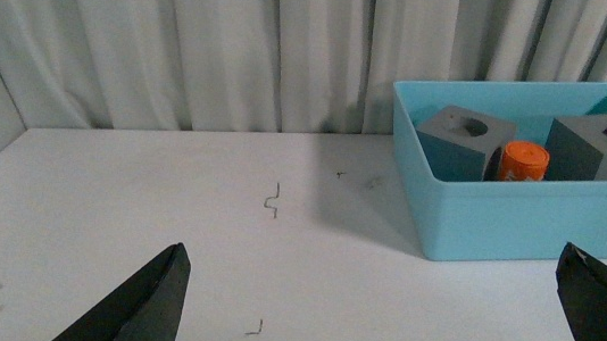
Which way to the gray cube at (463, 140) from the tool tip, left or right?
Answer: Going by the photo, right.
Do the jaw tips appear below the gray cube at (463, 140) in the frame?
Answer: Yes.
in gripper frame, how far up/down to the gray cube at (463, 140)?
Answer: Go 168 millimeters down.
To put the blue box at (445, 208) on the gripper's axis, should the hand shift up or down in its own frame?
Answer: Move down.
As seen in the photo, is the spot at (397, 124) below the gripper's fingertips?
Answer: No.
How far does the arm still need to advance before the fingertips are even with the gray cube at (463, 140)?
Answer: About 362 millimeters.
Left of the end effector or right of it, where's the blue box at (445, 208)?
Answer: I'm going with right.
